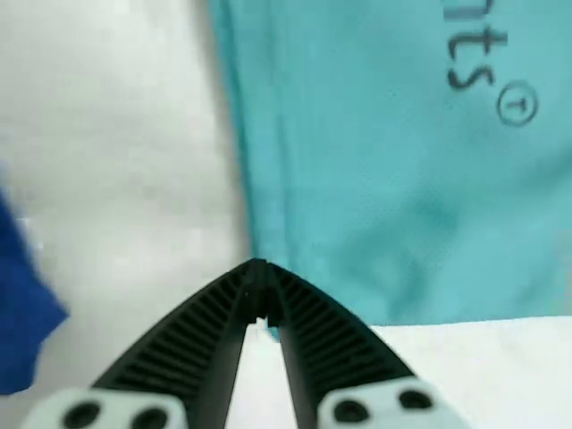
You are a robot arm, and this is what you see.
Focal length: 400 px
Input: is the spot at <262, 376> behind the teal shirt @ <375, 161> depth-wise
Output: Yep
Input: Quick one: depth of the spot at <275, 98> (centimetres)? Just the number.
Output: 12.3
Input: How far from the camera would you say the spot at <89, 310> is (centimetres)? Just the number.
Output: 15.6
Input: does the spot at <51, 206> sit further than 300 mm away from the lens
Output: Nope
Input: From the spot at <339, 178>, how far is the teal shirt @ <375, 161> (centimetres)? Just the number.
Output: 1.3
